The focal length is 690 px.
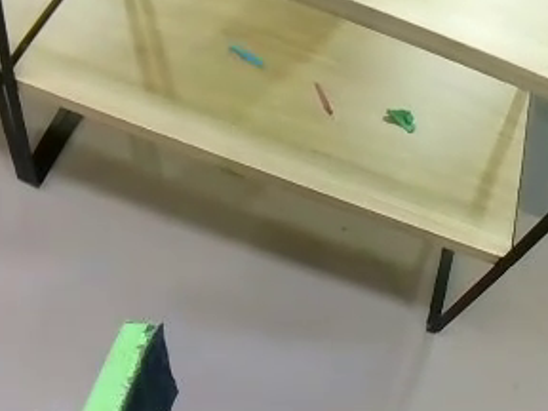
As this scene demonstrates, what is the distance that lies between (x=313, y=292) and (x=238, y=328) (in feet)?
0.253

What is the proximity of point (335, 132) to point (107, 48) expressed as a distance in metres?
0.189

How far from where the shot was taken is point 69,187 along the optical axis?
2.080 ft

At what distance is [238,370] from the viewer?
580 millimetres

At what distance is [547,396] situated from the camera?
23.89 inches

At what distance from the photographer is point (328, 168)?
498 mm

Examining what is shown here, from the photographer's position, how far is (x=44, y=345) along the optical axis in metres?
0.562

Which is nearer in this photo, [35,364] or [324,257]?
[35,364]

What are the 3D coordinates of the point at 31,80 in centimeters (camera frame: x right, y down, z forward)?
(-18.4, -9.0, 49.2)

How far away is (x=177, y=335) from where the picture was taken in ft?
1.920

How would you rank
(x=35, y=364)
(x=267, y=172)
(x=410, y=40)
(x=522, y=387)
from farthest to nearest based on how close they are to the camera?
1. (x=522, y=387)
2. (x=35, y=364)
3. (x=267, y=172)
4. (x=410, y=40)

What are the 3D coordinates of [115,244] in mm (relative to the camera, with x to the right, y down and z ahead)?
(-145, 36, 615)

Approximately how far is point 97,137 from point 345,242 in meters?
0.262

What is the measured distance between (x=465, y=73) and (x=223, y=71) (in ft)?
0.680

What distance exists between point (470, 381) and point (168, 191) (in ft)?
1.096

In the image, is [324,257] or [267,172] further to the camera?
[324,257]

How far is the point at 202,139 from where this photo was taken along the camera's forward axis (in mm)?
492

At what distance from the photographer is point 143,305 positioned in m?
0.593

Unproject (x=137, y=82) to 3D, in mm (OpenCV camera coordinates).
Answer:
(-104, -91, 506)

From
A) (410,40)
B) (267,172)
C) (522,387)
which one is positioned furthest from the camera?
(522,387)

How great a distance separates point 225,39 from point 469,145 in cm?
21.3

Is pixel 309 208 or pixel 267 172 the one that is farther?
pixel 309 208

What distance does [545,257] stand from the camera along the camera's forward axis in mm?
680
